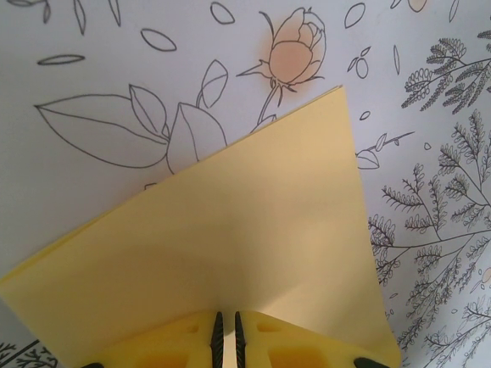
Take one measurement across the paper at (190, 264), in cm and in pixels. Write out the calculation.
Actual size ≈ 10.5 cm
Endpoints: (6, 303), (367, 228)
Apparent size = √((367 - 6)² + (303 - 228)²) = 369 px
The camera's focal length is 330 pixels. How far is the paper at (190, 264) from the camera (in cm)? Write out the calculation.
Distance from the camera = focal length · actual size / apparent size = 330 · 10.5 / 369 = 9.4 cm
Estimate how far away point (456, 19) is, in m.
0.11
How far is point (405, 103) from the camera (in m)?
0.10
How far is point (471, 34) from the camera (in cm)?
11.1
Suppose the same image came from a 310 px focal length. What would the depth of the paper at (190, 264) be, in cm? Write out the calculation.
Distance from the camera = focal length · actual size / apparent size = 310 · 10.5 / 369 = 8.8 cm
